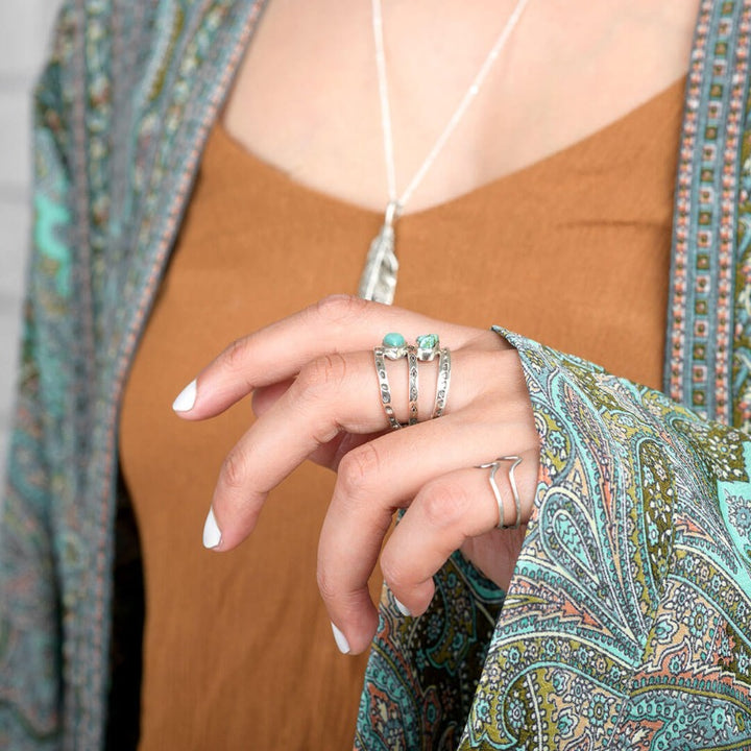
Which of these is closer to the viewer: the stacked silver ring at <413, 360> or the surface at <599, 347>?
stacked silver ring at <413, 360>
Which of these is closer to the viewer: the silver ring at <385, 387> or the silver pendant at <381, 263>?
silver ring
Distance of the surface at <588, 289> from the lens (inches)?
15.8
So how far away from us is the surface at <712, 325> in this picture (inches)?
15.1
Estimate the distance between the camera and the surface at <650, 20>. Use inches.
16.9
